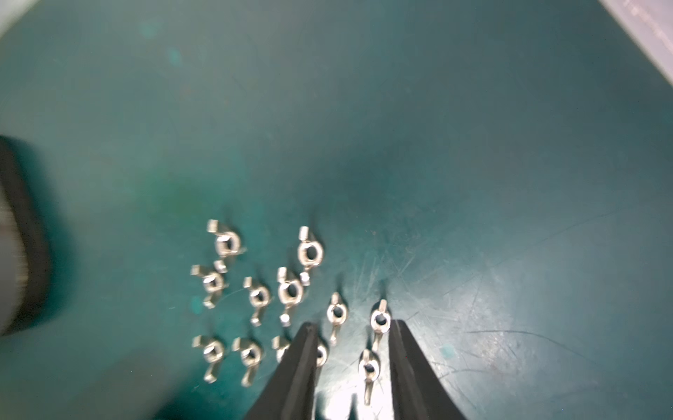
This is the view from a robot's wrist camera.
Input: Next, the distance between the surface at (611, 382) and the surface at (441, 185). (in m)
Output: They're about 0.162 m apart.
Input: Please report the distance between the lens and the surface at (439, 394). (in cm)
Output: That's 6.4 cm.
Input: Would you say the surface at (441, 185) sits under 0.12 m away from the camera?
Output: No.
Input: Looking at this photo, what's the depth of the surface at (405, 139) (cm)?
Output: Depth: 19.2 cm.
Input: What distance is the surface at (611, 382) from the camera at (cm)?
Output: 15.5 cm, roughly.
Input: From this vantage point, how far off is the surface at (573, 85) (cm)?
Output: It's about 17.5 cm away.
